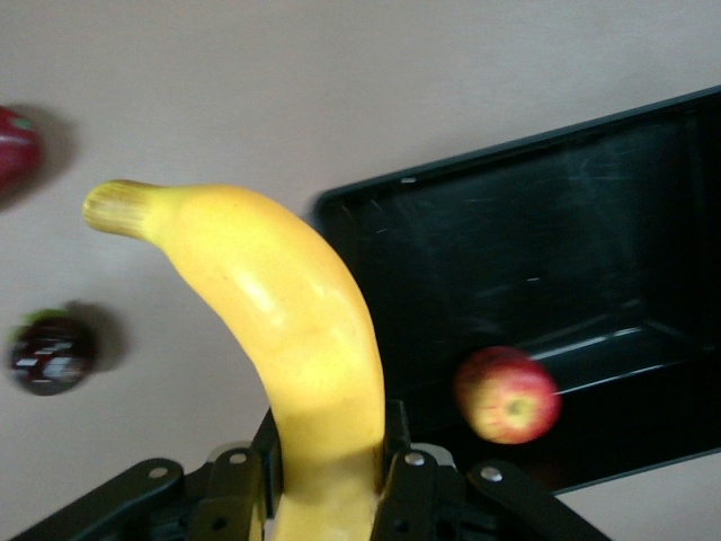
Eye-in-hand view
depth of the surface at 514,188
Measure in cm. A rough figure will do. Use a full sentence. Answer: From where the picture was taken, the surface at 514,188 is about 35 centimetres away.
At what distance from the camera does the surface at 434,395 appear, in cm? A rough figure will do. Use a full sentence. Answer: Looking through the camera, the surface at 434,395 is about 39 centimetres away.
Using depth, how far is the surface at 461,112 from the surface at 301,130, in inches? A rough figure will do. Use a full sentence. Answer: The 3D distance between the surface at 461,112 and the surface at 301,130 comes to 5 inches.
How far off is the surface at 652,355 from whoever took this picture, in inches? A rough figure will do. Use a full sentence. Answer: The surface at 652,355 sits 15 inches from the camera.
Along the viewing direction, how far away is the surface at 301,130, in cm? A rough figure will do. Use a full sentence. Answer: The estimated depth of the surface at 301,130 from the camera is 34 centimetres.
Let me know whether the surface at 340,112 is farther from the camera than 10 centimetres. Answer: Yes.
